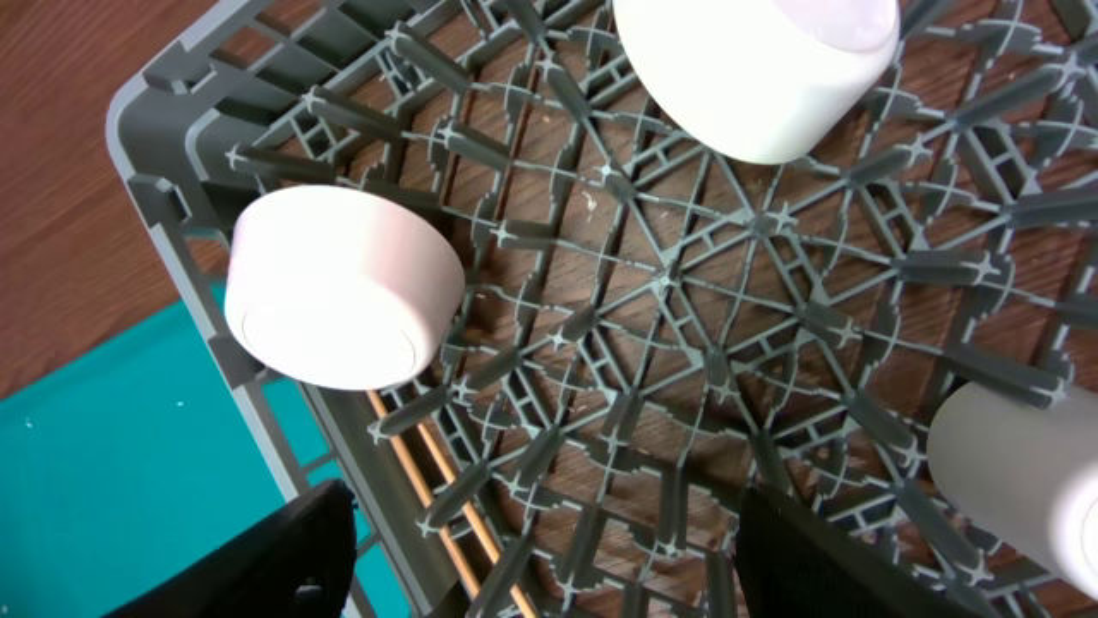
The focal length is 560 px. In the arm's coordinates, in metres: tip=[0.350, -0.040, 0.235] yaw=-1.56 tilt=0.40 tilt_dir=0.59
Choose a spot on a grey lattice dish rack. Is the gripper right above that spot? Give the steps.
Grey lattice dish rack: pixel (627, 351)
Where the gripper would land: (638, 330)
Offset right in the image ≈ -0.006 m
Offset up in the image ≈ -0.013 m
Image right, in the arm's axes = (cos(yaw), sin(yaw)) = (cos(-1.56), sin(-1.56)) = (0.011, -1.000)
Image up, in the arm's axes = (-sin(yaw), cos(yaw)) = (1.000, 0.011)
Move = offset right · image right + offset up · image up = -0.006 · (0.011, -1.000) + (-0.013) · (1.000, 0.011) = (-0.013, 0.006) m
New position = tip + move = (0.350, -0.040) + (-0.013, 0.006) = (0.337, -0.034) m
Distance to move = √((-0.013)² + 0.006²) = 0.014 m
Lined up (within 0.02 m)? 0.014 < 0.02, so yes
